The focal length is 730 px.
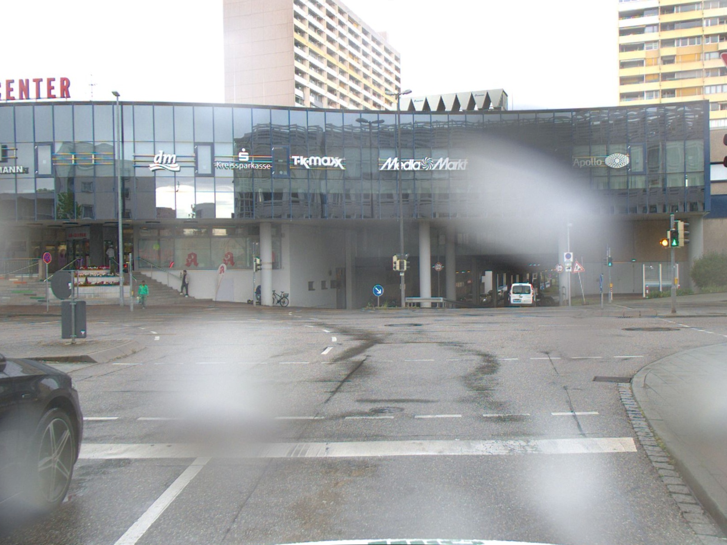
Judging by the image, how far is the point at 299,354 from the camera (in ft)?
43.6

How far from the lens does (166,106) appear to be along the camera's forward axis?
46.0 meters

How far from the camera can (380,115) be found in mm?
49348

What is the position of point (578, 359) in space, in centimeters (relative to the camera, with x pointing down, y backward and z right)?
(133, -1171, 346)

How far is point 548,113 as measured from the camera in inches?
1955

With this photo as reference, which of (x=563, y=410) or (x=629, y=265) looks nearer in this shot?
(x=563, y=410)

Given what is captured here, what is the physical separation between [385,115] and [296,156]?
668cm

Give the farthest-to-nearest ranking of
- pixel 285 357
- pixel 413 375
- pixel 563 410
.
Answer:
pixel 285 357 → pixel 413 375 → pixel 563 410

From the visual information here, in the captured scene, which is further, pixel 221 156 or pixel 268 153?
pixel 268 153

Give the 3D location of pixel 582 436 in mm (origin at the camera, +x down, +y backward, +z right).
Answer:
(1336, -6212, 1868)

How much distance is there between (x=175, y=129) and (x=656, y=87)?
4056 cm

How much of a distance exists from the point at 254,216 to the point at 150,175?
6.77 meters

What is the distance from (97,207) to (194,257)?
7884 millimetres

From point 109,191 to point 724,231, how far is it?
43.2 metres

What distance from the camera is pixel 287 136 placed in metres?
47.7

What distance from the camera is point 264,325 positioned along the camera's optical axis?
23.4 m

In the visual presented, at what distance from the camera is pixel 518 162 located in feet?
163

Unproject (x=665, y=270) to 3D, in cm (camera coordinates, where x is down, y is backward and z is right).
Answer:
(-11, -5501, 2293)

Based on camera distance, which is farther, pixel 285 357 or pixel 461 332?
pixel 461 332

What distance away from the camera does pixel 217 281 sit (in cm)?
4776

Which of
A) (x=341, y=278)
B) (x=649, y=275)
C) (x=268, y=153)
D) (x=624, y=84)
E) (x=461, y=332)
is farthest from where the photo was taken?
(x=341, y=278)

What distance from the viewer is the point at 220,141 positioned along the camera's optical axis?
46.7 m

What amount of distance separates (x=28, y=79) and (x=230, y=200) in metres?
35.7
